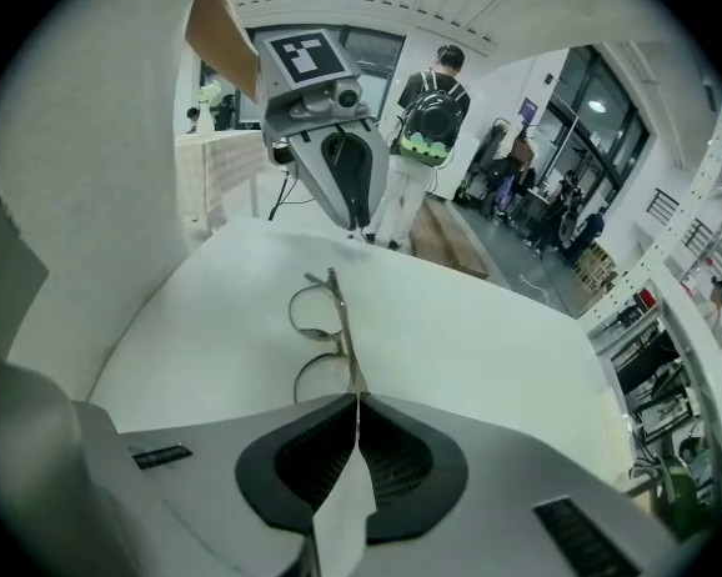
What distance separates the surface at (507,209) from the camera? Answer in centimeters. Digits only.
=> 280.6
Is it the surface at (469,150) or the surface at (235,149) that's closer to the camera?
=> surface at (235,149)
distance camera the surface at (400,317)
Answer in centimeters. Digits only.
=> 19.0
How far does the camera sit from the surface at (394,257)? Answer in centimeters. Digits only.
=> 26.0
Of the surface at (471,297) and the surface at (379,172), which sits deeper in the scene?
=> surface at (471,297)
